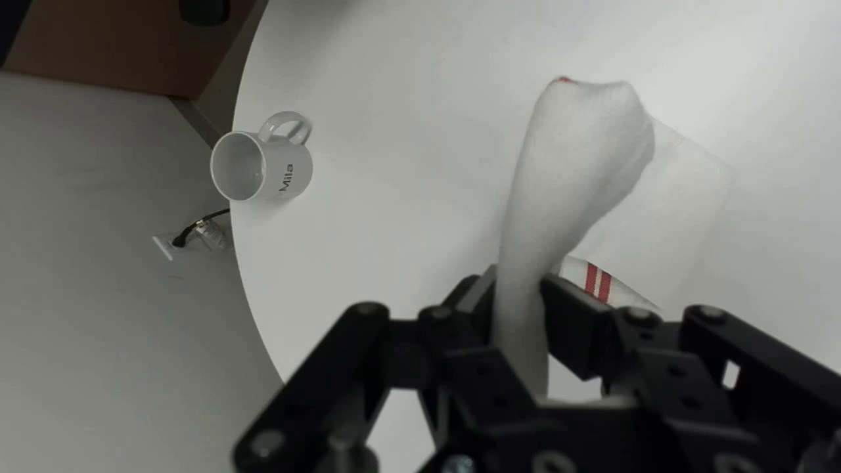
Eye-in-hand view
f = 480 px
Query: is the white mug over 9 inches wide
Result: Nope
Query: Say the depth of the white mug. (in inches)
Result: 23.3 inches
